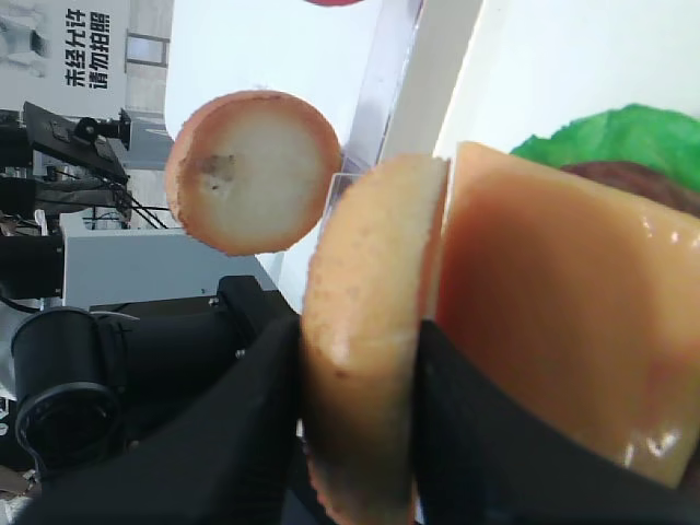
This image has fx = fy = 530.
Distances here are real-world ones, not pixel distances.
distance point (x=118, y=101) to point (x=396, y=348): 244.3 cm
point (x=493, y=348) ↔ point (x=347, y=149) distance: 18.1 cm
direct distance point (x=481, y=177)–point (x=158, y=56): 251.3 cm
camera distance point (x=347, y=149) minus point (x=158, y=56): -205.5 cm
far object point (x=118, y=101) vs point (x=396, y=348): point (x=118, y=101)
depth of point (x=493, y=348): 14.4 cm
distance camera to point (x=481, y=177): 15.0 cm
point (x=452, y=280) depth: 15.5 cm
